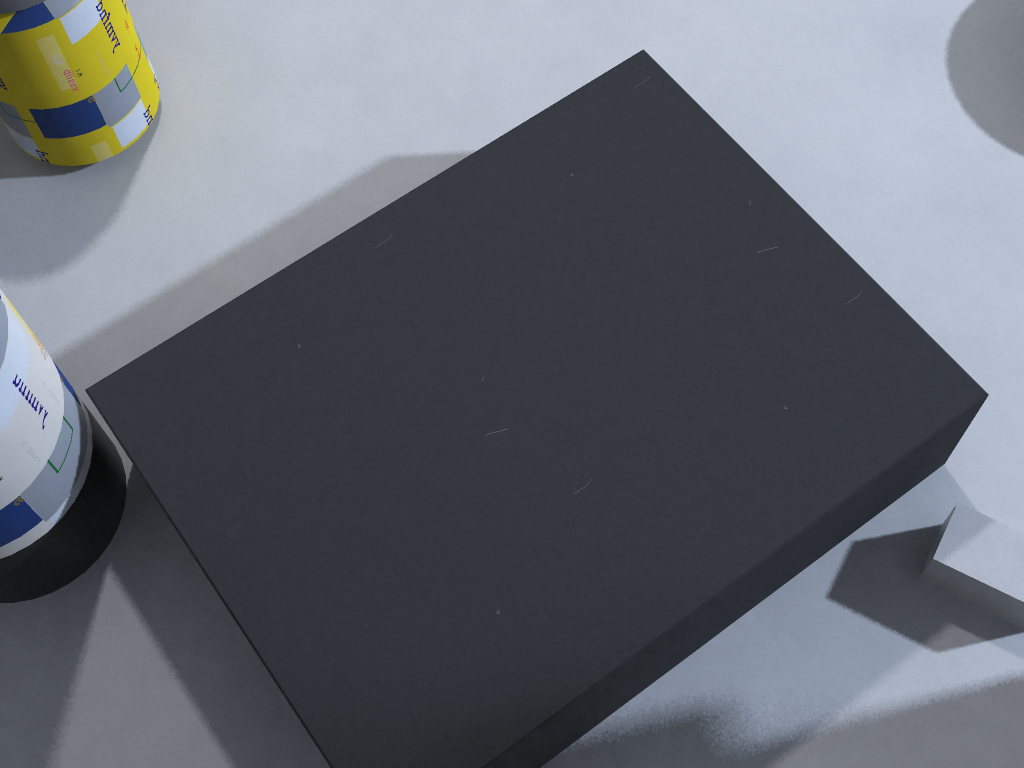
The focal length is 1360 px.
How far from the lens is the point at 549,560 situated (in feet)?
1.36

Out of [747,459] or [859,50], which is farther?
[859,50]

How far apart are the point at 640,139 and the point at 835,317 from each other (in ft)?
0.31

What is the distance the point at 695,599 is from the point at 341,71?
0.29 metres

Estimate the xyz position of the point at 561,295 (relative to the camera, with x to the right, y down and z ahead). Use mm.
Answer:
(17, -30, 456)

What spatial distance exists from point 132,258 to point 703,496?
0.832 ft

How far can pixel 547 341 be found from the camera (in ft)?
1.47

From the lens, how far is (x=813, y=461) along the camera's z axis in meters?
0.43

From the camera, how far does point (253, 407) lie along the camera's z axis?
0.44 meters

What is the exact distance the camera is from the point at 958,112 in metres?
0.56

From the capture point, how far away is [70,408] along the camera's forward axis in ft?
1.44

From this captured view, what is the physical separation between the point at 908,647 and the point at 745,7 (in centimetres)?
28.2

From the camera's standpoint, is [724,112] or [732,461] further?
[724,112]

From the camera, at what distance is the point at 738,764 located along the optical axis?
1.451 feet

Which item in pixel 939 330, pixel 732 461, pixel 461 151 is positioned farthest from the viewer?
pixel 461 151

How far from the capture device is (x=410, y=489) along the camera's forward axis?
426 millimetres

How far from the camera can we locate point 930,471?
0.48 meters

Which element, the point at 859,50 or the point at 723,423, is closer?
the point at 723,423

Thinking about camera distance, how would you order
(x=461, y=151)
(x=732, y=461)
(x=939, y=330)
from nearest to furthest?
(x=732, y=461), (x=939, y=330), (x=461, y=151)

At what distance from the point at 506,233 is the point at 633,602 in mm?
137

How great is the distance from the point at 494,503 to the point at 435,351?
0.06 m

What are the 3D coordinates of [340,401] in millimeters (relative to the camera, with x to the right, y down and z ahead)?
(-56, 6, 441)

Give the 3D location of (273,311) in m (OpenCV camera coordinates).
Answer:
(-0.080, -0.024, 0.457)
